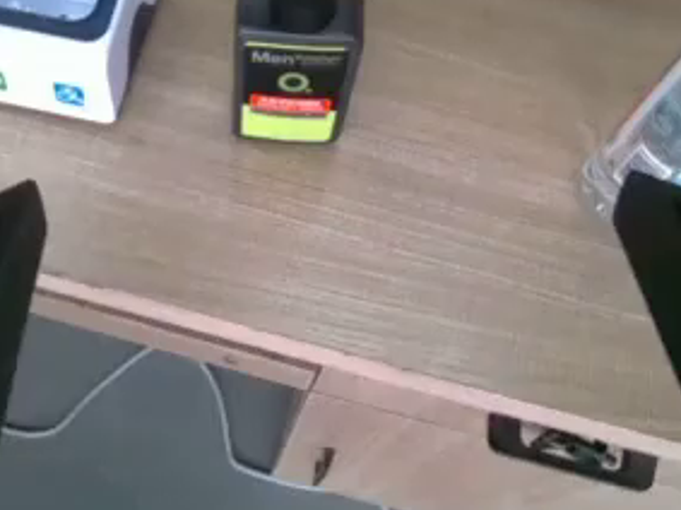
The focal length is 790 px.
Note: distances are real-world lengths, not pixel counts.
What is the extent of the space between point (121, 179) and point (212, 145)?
0.052 meters

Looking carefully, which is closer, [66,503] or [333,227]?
[333,227]

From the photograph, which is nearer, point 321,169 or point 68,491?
point 321,169

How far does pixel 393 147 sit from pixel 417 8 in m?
0.099

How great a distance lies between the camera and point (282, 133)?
406 mm

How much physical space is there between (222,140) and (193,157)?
19 mm

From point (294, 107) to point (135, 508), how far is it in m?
0.749

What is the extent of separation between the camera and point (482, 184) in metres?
0.427

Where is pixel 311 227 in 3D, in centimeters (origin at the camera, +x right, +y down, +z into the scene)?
(-1.7, -1.4, 40.2)

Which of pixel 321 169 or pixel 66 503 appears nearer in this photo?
pixel 321 169

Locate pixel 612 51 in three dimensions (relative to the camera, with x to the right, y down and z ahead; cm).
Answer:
(15.8, -12.1, 47.6)

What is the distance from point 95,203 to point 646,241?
32.1 centimetres

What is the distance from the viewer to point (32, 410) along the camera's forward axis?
99.4 centimetres

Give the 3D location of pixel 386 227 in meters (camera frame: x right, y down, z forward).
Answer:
(0.022, -0.014, 0.409)

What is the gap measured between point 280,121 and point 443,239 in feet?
0.341

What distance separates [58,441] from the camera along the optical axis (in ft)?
3.235

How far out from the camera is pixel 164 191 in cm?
39.8

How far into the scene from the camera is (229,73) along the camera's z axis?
0.431 metres

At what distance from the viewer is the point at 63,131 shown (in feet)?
1.320

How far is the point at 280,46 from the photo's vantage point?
1.146 feet

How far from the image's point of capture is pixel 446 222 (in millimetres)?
415
